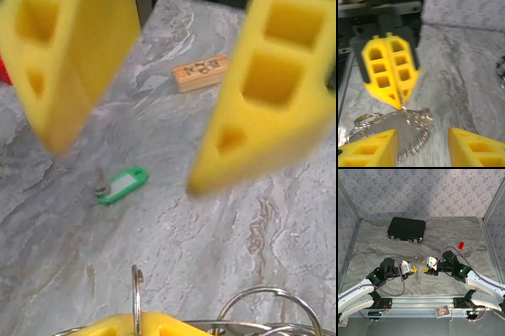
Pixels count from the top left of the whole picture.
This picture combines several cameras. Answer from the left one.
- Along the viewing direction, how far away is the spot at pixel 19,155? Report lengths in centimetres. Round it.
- 40 cm, roughly.
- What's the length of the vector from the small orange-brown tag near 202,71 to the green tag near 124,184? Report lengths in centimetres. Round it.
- 16 cm
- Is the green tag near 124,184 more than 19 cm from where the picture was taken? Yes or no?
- yes
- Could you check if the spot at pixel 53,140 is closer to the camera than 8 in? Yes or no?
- yes
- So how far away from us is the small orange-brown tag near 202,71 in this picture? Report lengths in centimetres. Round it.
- Depth: 44 cm.
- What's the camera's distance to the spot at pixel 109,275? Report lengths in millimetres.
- Somewhere near 303 mm.
